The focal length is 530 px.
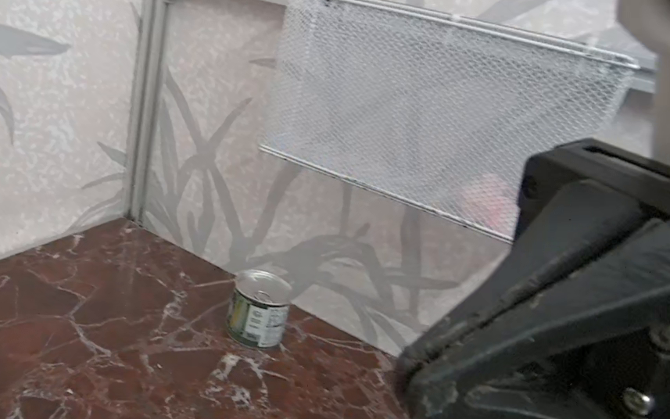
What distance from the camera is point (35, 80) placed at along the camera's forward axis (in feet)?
2.124

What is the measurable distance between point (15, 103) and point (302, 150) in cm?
38.3

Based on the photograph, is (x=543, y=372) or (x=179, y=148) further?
(x=179, y=148)

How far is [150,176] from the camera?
2.906ft

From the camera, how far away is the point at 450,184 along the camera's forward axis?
688 mm

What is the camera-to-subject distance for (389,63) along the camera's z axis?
0.703 meters

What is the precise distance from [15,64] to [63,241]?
235 mm

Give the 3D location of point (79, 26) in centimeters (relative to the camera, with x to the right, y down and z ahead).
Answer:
(-35.1, -23.5, 69.2)

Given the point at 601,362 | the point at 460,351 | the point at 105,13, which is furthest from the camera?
the point at 105,13

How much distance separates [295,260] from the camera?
82.5 cm

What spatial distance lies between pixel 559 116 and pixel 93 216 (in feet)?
2.148

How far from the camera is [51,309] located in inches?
22.03

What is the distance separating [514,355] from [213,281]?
63.8cm

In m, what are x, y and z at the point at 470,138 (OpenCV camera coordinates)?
(0.147, -0.072, 0.680)

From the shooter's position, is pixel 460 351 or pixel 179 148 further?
pixel 179 148

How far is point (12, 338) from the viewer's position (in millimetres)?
494

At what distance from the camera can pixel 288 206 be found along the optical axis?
2.671 ft

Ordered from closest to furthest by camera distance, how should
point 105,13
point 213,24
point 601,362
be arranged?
point 601,362 < point 105,13 < point 213,24

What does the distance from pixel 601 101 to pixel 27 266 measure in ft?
2.215

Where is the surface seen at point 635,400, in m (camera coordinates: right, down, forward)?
(0.079, 0.050, 0.161)

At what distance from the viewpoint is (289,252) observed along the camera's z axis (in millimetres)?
827

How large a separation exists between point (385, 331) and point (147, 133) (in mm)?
486

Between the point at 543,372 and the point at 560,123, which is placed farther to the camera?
the point at 560,123
